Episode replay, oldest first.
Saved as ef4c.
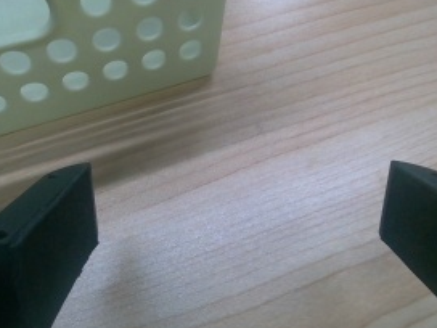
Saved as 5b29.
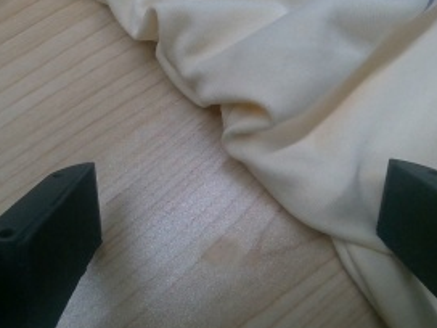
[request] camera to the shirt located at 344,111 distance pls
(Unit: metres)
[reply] Approx. 0.103m
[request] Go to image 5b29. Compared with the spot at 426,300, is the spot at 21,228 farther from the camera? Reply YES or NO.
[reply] NO
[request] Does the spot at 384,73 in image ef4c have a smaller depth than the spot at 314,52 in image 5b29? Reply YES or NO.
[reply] NO
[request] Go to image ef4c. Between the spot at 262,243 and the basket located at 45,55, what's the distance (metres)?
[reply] Approx. 0.099m
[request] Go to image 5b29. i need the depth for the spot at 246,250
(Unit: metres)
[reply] Approx. 0.105m
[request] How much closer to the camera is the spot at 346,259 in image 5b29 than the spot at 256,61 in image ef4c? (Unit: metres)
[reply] 0.072m
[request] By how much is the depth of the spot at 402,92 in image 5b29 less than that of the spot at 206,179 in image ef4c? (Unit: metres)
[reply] 0.032m
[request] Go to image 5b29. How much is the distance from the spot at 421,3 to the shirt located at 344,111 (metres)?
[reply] Approx. 0.044m
